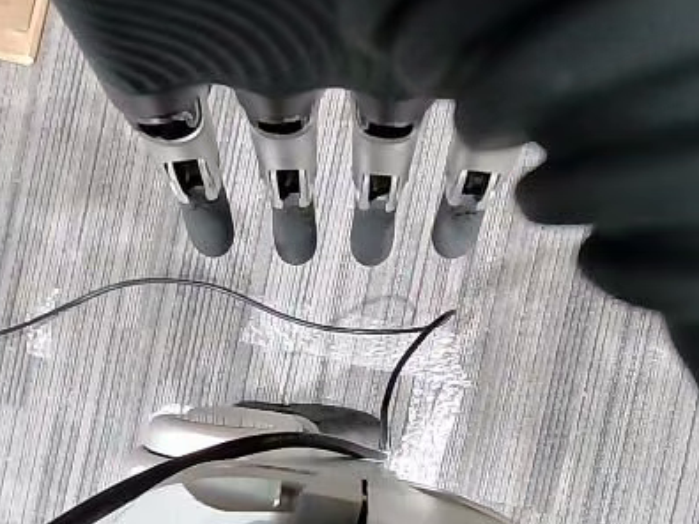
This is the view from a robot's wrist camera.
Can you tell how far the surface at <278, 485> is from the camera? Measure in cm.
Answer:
13.0
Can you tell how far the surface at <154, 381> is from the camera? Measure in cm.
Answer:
62.4
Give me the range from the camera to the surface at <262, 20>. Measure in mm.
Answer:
73
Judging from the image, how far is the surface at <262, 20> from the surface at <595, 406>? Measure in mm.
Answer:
648
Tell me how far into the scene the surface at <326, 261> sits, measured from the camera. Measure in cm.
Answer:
63.9
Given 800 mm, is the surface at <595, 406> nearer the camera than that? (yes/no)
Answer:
Yes
